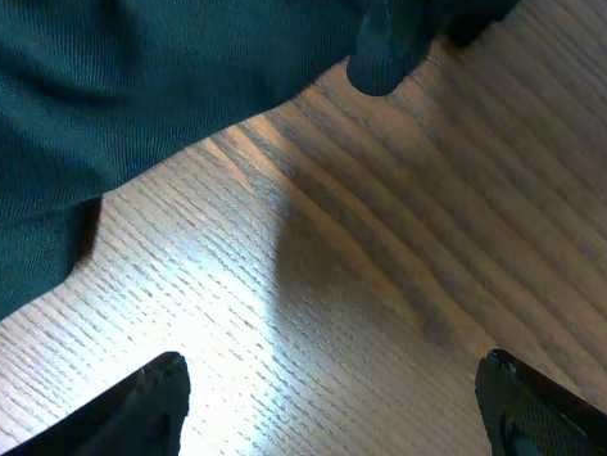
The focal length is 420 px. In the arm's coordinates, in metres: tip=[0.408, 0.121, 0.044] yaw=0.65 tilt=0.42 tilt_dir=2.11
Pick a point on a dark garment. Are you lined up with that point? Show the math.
Dark garment: pixel (78, 82)
Where the gripper would land: (324, 313)
Gap right in the image ≈ -0.073 m
Gap up in the image ≈ 0.074 m
Image right, in the arm's axes = (cos(yaw), sin(yaw)) = (cos(0.65), sin(0.65)) = (0.796, 0.605)
Image up, in the arm's axes = (-sin(yaw), cos(yaw)) = (-0.605, 0.796)
Move = gap right × image right + gap up × image up = -0.073 × (0.796, 0.605) + 0.074 × (-0.605, 0.796) = (-0.103, 0.015) m
New position = tip + move = (0.408, 0.121) + (-0.103, 0.015) = (0.305, 0.136) m
Length of the move = √((-0.103)² + 0.015²) = 0.104 m
Lined up (within 0.02 m)? 0.104 ≥ 0.02, so no
